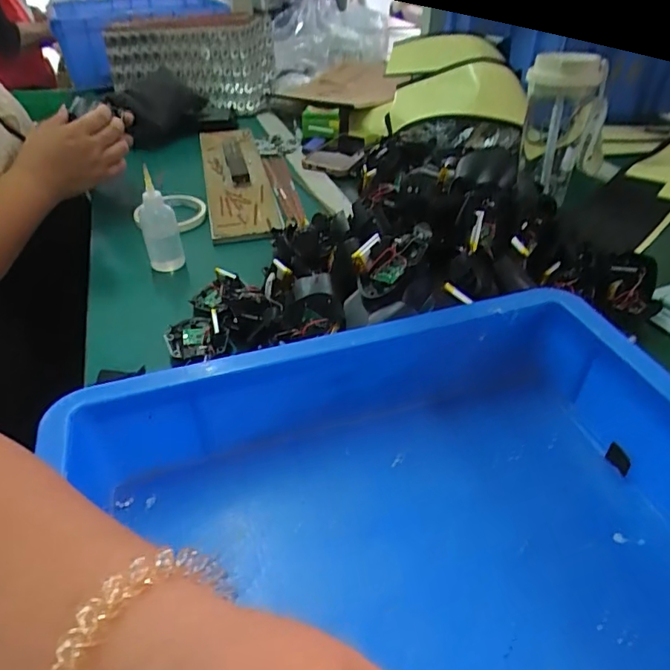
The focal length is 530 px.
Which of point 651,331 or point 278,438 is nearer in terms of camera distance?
point 278,438

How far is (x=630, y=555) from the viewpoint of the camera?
32.0cm

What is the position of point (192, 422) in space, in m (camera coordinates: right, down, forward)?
(-0.096, 0.059, 0.358)

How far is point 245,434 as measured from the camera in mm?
376

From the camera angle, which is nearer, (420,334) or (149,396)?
(149,396)

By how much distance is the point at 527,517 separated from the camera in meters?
0.345

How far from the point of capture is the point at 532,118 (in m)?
0.739

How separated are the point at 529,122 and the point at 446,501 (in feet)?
1.956

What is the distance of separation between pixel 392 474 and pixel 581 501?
12.6cm

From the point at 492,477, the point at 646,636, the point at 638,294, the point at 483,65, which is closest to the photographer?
the point at 646,636

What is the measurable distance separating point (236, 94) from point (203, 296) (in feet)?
2.236

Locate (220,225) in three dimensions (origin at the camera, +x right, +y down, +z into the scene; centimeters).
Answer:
(-14.4, -13.8, 66.5)

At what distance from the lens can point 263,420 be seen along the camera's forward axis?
372mm

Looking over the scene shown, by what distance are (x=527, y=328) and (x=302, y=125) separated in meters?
0.703

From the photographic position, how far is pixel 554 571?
0.317 metres

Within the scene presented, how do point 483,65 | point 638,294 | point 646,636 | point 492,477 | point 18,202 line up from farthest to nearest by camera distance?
1. point 483,65
2. point 18,202
3. point 638,294
4. point 492,477
5. point 646,636

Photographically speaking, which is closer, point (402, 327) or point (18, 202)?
point (402, 327)

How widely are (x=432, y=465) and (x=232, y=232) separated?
1.348 ft

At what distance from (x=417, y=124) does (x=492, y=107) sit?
164mm

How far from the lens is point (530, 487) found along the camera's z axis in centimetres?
36.1

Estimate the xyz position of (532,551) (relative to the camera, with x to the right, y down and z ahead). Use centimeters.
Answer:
(12.2, 13.4, 32.7)

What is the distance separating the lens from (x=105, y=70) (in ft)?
3.351

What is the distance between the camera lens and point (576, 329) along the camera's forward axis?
39.2cm
